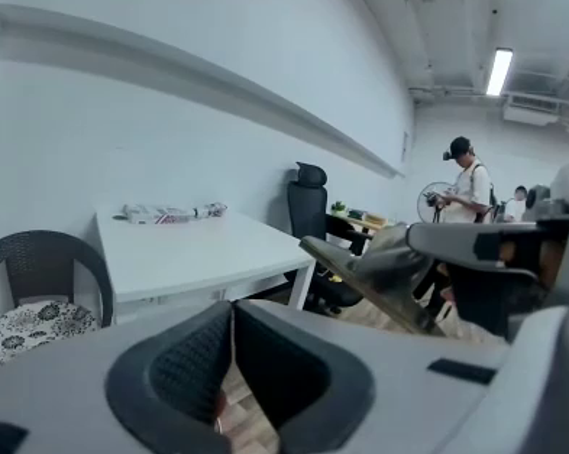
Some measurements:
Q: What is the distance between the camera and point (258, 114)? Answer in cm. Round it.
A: 126 centimetres
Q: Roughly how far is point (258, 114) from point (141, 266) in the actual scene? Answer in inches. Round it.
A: 45 inches
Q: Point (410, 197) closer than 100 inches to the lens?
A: no
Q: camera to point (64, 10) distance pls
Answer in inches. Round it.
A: 10 inches
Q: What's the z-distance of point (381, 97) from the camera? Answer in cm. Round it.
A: 254 centimetres
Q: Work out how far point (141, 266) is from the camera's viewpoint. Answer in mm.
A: 483 millimetres
